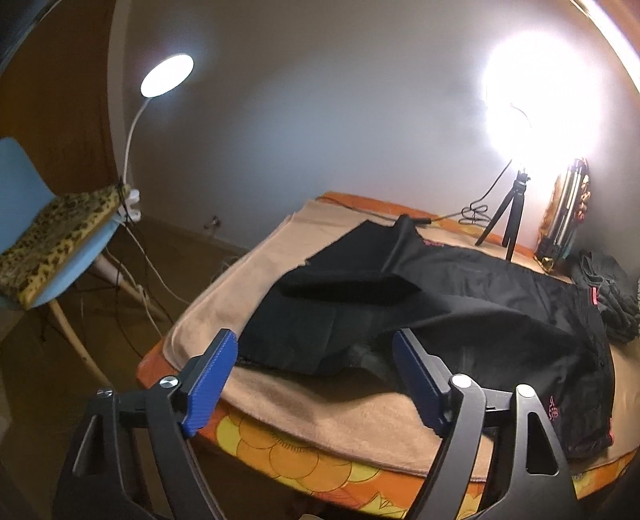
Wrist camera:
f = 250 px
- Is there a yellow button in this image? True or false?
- false
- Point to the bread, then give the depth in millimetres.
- not visible
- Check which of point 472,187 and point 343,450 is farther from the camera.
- point 472,187
